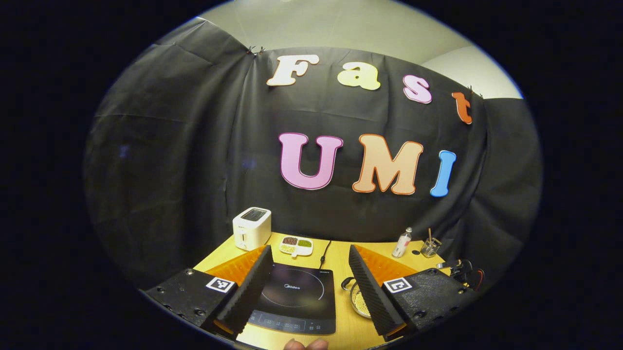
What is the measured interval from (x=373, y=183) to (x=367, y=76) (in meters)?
0.668

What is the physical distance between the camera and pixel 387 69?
0.613 meters

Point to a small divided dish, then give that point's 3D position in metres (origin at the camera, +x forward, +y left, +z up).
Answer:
[296,246], at (0.664, 0.074, -0.367)

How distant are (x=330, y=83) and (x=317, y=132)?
1.098 feet

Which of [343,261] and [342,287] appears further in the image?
[343,261]

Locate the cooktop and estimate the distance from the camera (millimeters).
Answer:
(297, 291), 342 millimeters

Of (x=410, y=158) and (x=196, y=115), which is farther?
(x=410, y=158)

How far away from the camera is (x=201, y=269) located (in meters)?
0.355

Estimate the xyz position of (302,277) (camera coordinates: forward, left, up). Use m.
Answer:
(0.419, 0.033, -0.379)

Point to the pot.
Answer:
(356,302)

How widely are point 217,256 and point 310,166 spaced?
630 millimetres

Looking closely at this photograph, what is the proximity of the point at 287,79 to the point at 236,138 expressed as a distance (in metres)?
0.480

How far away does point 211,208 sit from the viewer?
693 mm

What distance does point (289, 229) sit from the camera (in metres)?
0.825

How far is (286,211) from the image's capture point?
803mm

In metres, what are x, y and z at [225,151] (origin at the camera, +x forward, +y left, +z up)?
(0.749, 0.475, 0.159)

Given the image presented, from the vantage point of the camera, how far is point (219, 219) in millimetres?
741

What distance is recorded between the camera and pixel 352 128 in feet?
2.240

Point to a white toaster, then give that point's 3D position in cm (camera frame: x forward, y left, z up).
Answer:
(251, 227), at (54.4, 23.3, -22.2)

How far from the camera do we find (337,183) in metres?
0.736

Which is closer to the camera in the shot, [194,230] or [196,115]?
[196,115]
